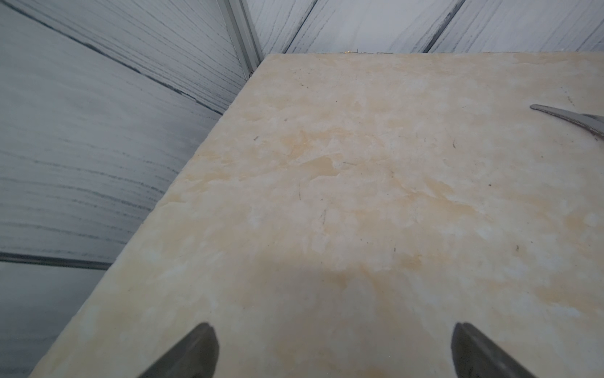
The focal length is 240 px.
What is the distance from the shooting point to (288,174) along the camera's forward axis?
0.780ft

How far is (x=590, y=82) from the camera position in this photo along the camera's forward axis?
23.9cm

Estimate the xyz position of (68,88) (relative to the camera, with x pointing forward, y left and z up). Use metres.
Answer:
(0.222, 0.188, 0.076)

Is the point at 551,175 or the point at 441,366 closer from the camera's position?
the point at 441,366

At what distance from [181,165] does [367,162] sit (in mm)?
224

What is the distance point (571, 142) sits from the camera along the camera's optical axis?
7.76 inches

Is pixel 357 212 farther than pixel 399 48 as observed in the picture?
No

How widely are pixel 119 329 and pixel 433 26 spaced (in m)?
0.431

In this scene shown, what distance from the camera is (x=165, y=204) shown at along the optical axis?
0.246 metres

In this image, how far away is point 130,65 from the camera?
0.873 ft

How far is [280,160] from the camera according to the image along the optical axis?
252 millimetres

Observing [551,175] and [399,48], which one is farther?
[399,48]

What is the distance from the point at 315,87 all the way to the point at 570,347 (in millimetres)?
321

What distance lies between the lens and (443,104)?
0.852ft

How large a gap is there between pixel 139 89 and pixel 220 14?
174 millimetres

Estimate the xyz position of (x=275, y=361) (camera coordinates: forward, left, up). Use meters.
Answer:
(0.146, 0.015, -0.097)

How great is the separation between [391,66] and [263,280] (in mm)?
306

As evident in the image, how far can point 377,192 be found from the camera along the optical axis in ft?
0.674

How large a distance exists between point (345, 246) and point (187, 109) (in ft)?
0.881

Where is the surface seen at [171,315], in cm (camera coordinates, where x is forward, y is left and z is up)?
(17.7, 8.9, -8.2)

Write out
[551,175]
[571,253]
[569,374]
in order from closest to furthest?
[569,374]
[571,253]
[551,175]

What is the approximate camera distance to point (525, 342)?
4.88 inches

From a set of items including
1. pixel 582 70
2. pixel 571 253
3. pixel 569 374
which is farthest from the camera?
pixel 582 70
